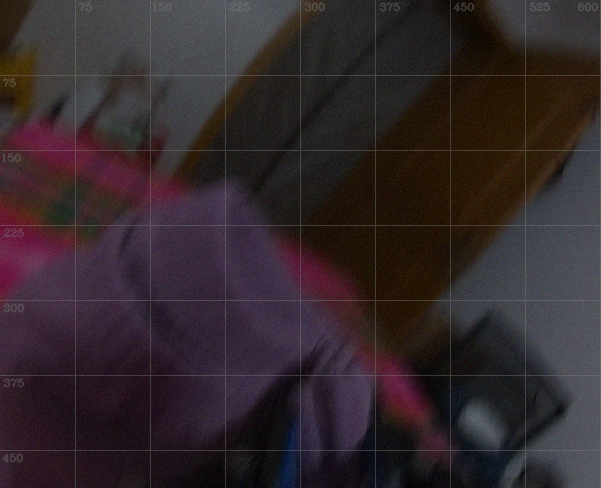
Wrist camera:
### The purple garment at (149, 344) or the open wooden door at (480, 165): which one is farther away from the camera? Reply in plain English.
Ranking the purple garment at (149, 344) and the open wooden door at (480, 165) by depth, the farther comes out as the open wooden door.

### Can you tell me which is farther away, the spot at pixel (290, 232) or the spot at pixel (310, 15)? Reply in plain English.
Of the spot at pixel (290, 232) and the spot at pixel (310, 15), the one with the larger depth is the spot at pixel (290, 232).

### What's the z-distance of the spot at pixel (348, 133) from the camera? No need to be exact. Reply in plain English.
From the lens, the spot at pixel (348, 133) is about 1.84m away.

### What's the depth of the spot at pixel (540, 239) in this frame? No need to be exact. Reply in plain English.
From the viewpoint of this photo, the spot at pixel (540, 239) is 1.15m away.

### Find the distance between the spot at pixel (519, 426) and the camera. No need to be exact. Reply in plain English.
The distance from the camera to the spot at pixel (519, 426) is 0.79m.

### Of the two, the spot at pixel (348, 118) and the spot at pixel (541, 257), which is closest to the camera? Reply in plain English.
Of the spot at pixel (348, 118) and the spot at pixel (541, 257), the lower depth value goes to the spot at pixel (541, 257).

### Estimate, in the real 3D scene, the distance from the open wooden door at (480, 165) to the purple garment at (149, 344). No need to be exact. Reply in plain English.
Going straight from the open wooden door at (480, 165) to the purple garment at (149, 344) covers 1.32m.

